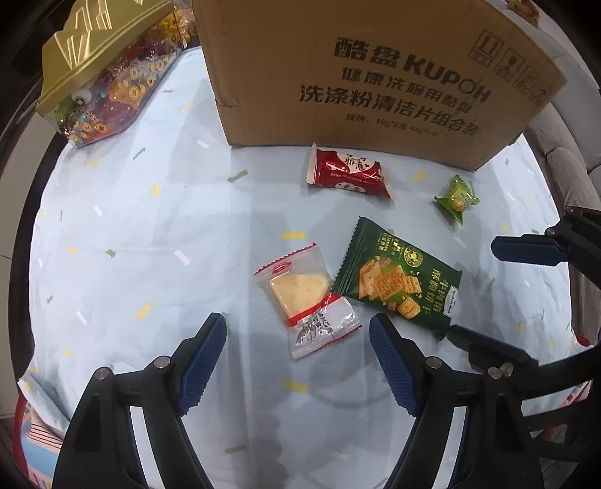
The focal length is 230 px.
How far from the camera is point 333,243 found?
0.480 ft

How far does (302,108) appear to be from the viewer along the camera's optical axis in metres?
0.12

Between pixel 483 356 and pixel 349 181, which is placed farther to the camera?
pixel 349 181

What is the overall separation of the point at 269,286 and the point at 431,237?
0.398 ft

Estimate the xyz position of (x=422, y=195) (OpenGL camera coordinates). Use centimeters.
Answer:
(9.7, 4.7, -15.8)

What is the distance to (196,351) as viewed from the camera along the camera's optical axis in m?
0.08

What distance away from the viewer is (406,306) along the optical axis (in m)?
0.13

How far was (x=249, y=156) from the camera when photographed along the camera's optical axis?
16.0cm

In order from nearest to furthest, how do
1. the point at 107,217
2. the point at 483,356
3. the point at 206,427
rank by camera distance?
the point at 483,356, the point at 206,427, the point at 107,217

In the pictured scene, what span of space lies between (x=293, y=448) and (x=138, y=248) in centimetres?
17.6

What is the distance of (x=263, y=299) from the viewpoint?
13.6 cm

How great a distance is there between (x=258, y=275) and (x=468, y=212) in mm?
180

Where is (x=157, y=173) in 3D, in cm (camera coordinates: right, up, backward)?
(-11.5, 6.7, -15.5)

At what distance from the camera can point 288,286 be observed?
0.13 m

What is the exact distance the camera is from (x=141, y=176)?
0.507 ft

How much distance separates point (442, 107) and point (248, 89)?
12.1 centimetres

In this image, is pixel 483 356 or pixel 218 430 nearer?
pixel 483 356
